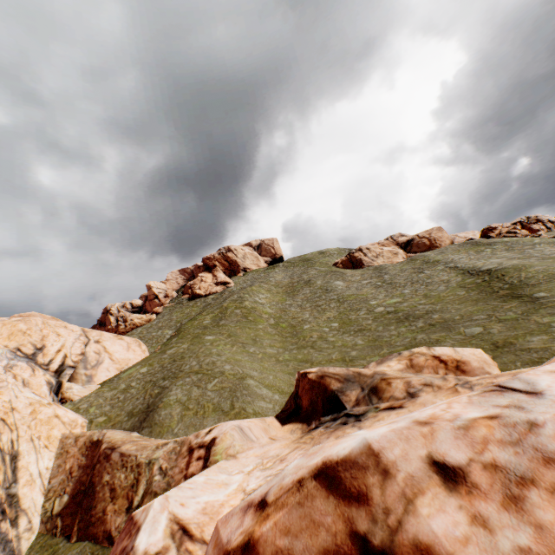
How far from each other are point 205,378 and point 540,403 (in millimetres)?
19433

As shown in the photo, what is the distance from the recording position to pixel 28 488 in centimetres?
1309

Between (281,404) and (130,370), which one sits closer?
(281,404)

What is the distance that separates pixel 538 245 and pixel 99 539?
171 feet

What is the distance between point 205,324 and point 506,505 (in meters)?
35.6

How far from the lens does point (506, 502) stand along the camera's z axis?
9.37 ft

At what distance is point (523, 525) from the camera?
272 cm

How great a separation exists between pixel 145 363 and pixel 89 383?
503 cm

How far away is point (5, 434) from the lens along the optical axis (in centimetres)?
1336

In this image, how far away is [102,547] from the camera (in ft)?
34.1

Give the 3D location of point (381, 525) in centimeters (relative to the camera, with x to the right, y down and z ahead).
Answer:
(108, 258, 289)

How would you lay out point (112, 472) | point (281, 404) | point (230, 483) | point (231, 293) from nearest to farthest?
point (230, 483), point (112, 472), point (281, 404), point (231, 293)

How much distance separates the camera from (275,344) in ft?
96.5

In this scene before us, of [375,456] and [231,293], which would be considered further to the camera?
[231,293]

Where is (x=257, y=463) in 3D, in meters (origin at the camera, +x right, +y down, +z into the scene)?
(-0.73, 6.62, 9.88)

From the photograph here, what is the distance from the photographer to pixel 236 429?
39.4 feet

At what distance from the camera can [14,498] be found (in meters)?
12.4

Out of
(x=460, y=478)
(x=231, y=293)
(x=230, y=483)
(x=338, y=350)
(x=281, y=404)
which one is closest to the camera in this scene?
(x=460, y=478)

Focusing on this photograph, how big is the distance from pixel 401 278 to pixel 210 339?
30.7 metres

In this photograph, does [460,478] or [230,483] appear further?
[230,483]

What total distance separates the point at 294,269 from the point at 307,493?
241 ft

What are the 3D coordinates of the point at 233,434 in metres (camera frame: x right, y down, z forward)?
(-1.85, 6.65, 11.73)

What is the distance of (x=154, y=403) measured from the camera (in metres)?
18.9
